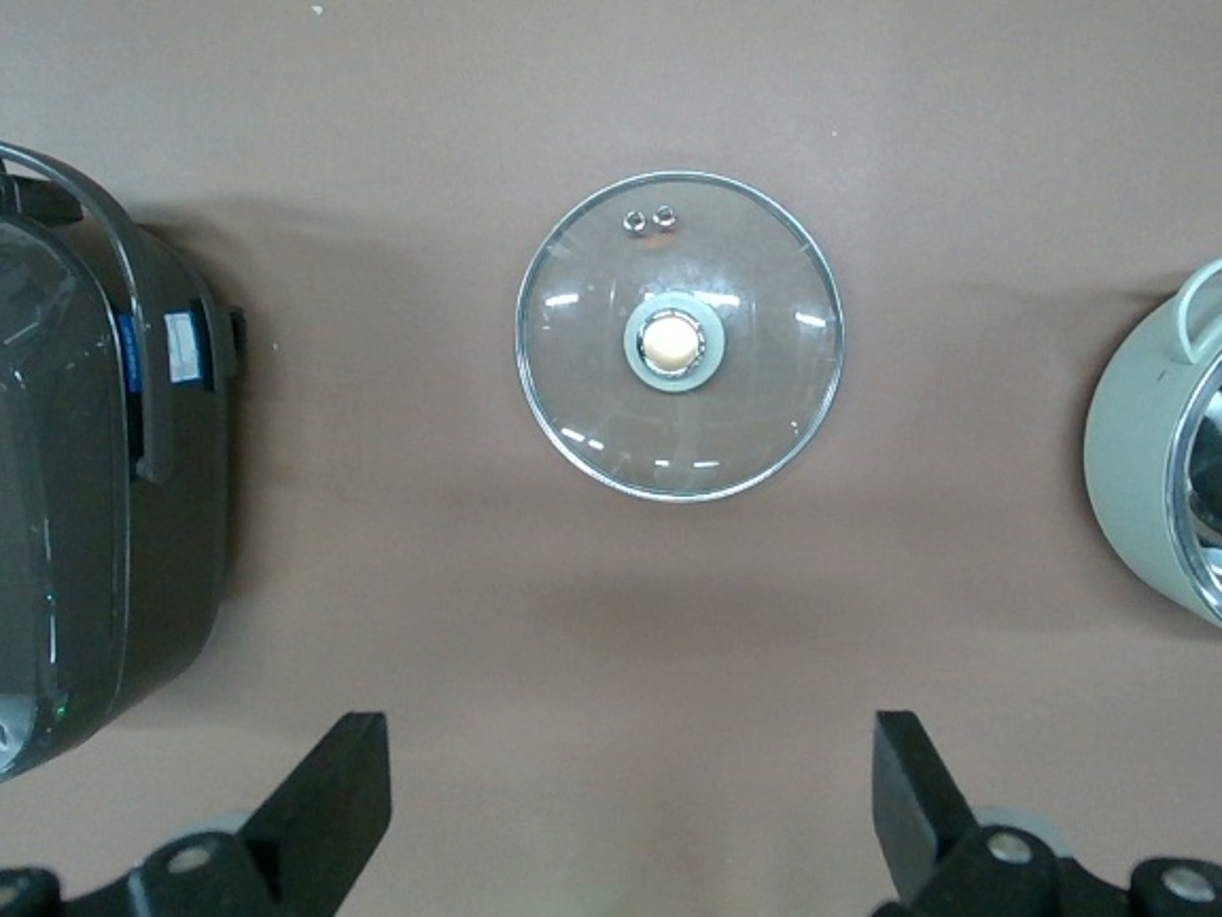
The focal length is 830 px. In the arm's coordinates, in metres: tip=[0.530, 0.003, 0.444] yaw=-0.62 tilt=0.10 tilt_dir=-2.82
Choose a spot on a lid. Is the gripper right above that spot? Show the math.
Lid: pixel (679, 338)
Spot straight below the gripper: (709, 397)
Offset right in the picture ≈ -0.019 m
Offset up in the picture ≈ 0.047 m
Picture right, in the arm's axes = (cos(yaw), sin(yaw)) = (cos(-0.62), sin(-0.62)) = (0.814, -0.581)
Picture up, in the arm's axes = (-sin(yaw), cos(yaw)) = (0.581, 0.814)
Move = offset right × picture right + offset up × picture up = -0.019 × (0.814, -0.581) + 0.047 × (0.581, 0.814) = (0.012, 0.049) m
New position = tip + move = (0.530, 0.003) + (0.012, 0.049) = (0.542, 0.052) m
Length of the move = √(0.012² + 0.049²) = 0.050 m
Lined up (within 0.02 m)? 0.050 ≥ 0.02, so no
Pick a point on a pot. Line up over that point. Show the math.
Pot: pixel (1155, 506)
Spot straight below the gripper: (709, 397)
Offset right in the picture ≈ 0.273 m
Offset up in the picture ≈ -0.052 m
Picture right, in the arm's axes = (cos(yaw), sin(yaw)) = (cos(-0.62), sin(-0.62)) = (0.814, -0.581)
Picture up, in the arm's axes = (-sin(yaw), cos(yaw)) = (0.581, 0.814)
Move = offset right × picture right + offset up × picture up = 0.273 × (0.814, -0.581) + (-0.052) × (0.581, 0.814) = (0.192, -0.201) m
New position = tip + move = (0.530, 0.003) + (0.192, -0.201) = (0.722, -0.198) m
Length of the move = √(0.192² + (-0.201)²) = 0.278 m
Lined up already (within 0.02 m)? 0.278 ≥ 0.02, so no
